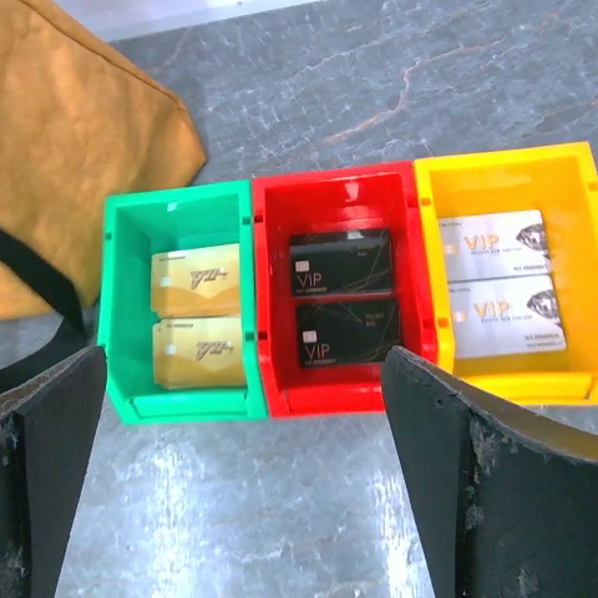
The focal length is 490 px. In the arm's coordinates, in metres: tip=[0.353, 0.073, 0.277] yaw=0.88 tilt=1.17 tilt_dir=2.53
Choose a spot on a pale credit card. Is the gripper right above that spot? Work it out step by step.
Pale credit card: at (506, 317)
Where the gripper would land: (298, 405)
Offset right in the picture ≈ 0.164 m
Offset up in the picture ≈ 0.065 m
Picture right, in the arm's axes = (cos(yaw), sin(yaw)) = (cos(0.88), sin(0.88)) = (0.637, 0.771)
Picture up, in the arm's axes = (-sin(yaw), cos(yaw)) = (-0.771, 0.637)
Move = offset right × picture right + offset up × picture up = 0.164 × (0.637, 0.771) + 0.065 × (-0.771, 0.637) = (0.054, 0.168) m
New position = tip + move = (0.353, 0.073) + (0.054, 0.168) = (0.407, 0.241) m
Distance to move = √(0.054² + 0.168²) = 0.176 m
Lined up (within 0.02 m)? 0.176 ≥ 0.02, so no
